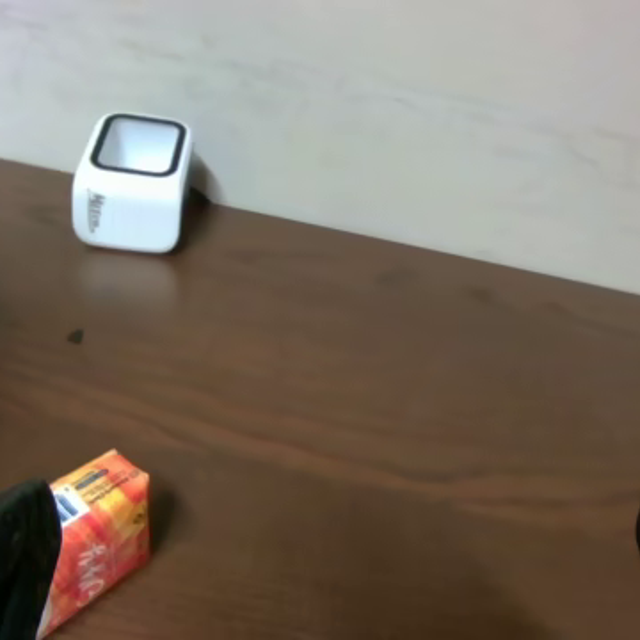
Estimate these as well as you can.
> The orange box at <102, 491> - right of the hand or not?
no
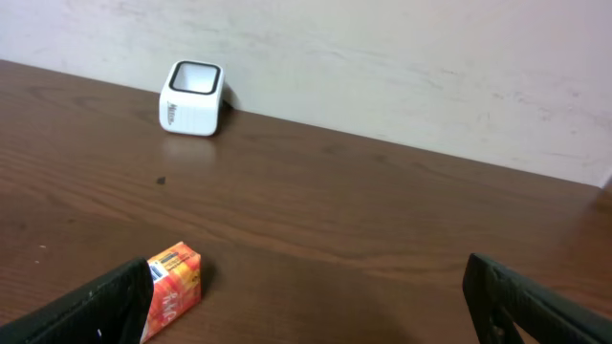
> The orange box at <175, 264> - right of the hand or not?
no
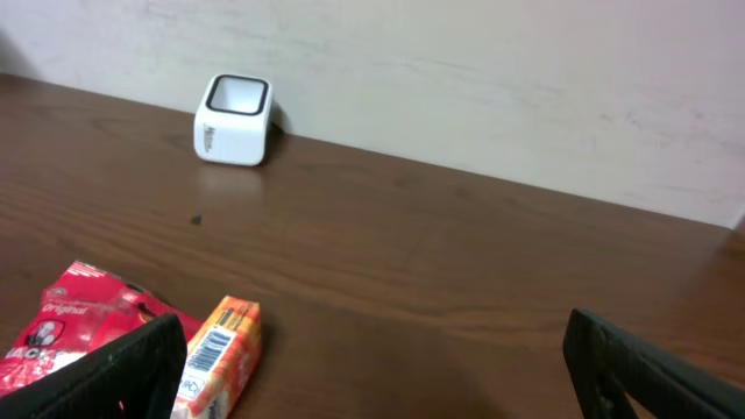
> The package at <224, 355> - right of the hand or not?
no
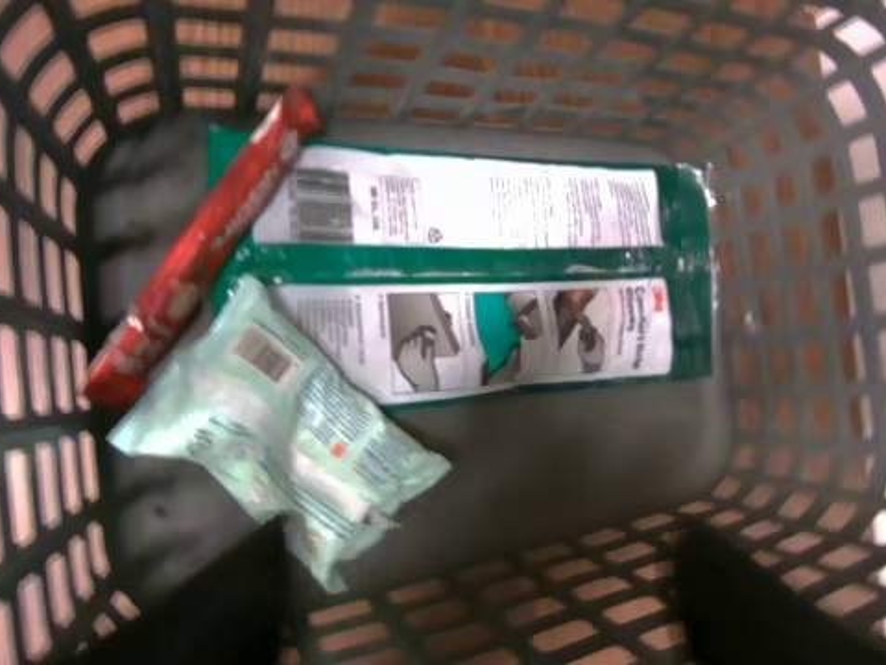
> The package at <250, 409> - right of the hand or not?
no
